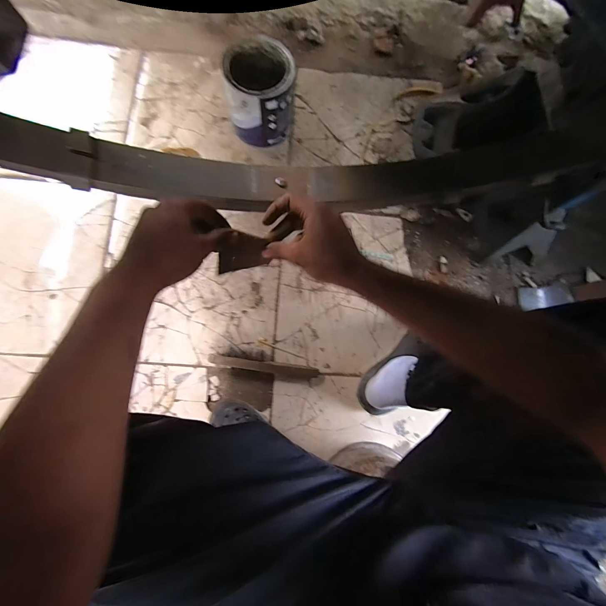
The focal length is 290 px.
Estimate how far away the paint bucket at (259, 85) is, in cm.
67.2
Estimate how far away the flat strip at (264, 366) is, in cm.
65.8
